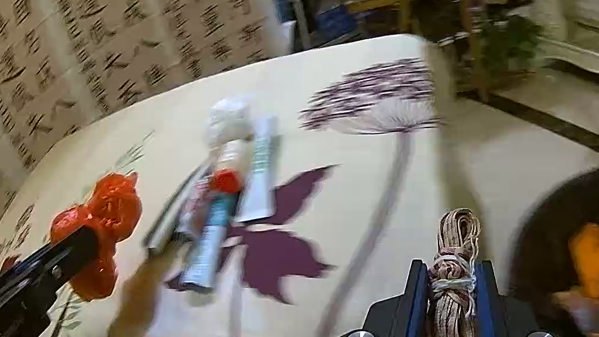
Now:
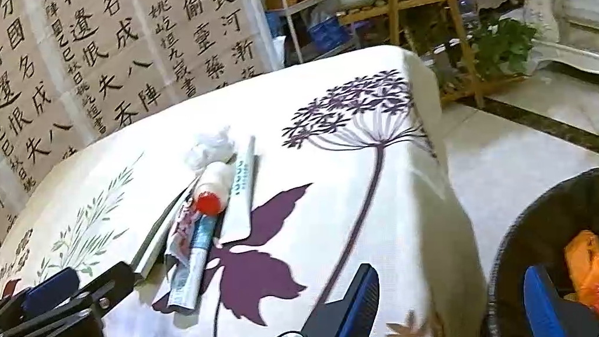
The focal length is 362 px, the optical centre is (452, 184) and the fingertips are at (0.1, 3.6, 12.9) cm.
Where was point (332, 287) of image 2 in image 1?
[362, 269]
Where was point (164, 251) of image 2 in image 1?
[177, 229]
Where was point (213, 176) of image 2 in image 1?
[232, 154]
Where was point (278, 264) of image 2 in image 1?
[302, 243]
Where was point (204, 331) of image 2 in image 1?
[223, 310]
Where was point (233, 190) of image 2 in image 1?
[253, 169]
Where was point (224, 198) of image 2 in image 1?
[243, 177]
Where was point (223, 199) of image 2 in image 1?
[243, 177]
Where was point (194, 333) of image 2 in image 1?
[212, 312]
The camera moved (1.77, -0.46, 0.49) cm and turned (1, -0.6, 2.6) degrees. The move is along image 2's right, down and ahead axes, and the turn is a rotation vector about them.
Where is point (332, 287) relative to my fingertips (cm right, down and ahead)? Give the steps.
Same point in image 1: (362, 269)
Lens distortion: too large to triangulate
Estimated depth ≈ 16.4 cm
Right of the camera ≈ -5.9 cm
Down from the camera ≈ 5.0 cm
Offset = (right, down, depth) − fingertips = (-5.9, 5.0, 16.4) − (0.1, 3.6, 12.9) = (-6.0, 1.4, 3.5) cm
Between the fingers? no
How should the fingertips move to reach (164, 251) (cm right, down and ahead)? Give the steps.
Same point in image 1: (177, 229)
Lens distortion: too large to triangulate
Estimated depth ≈ 18.5 cm
Right of the camera ≈ -19.8 cm
Down from the camera ≈ 4.6 cm
Offset = (right, down, depth) − fingertips = (-19.8, 4.6, 18.5) − (0.1, 3.6, 12.9) = (-19.9, 1.0, 5.6) cm
Between the fingers? no
